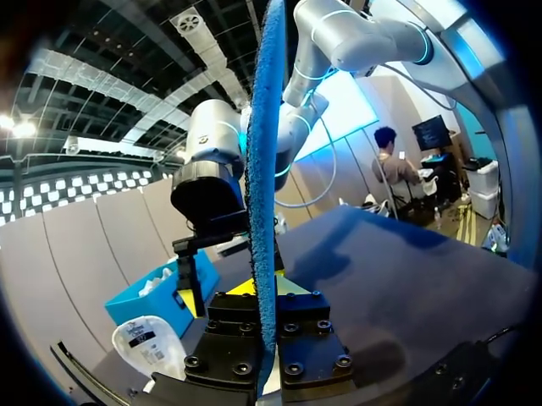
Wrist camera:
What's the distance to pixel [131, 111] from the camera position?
371.1 centimetres
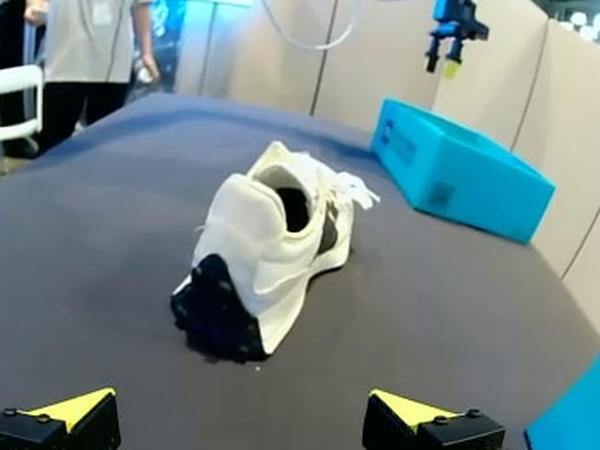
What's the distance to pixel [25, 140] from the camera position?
188.6 centimetres
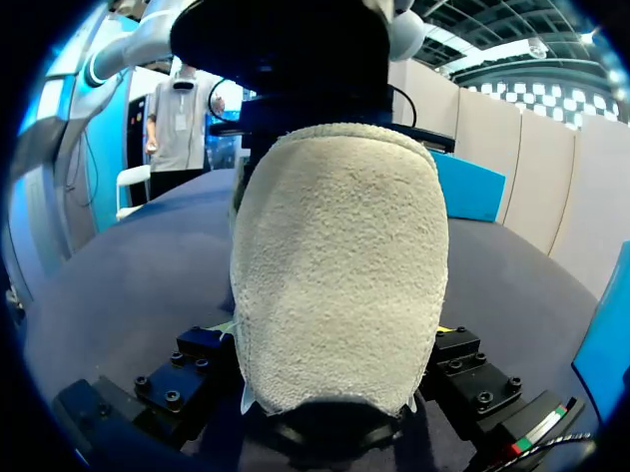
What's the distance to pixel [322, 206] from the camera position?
5.7 centimetres
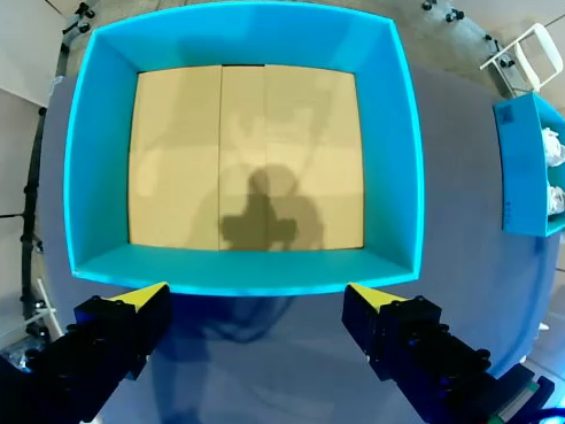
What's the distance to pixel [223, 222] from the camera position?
33.0 centimetres
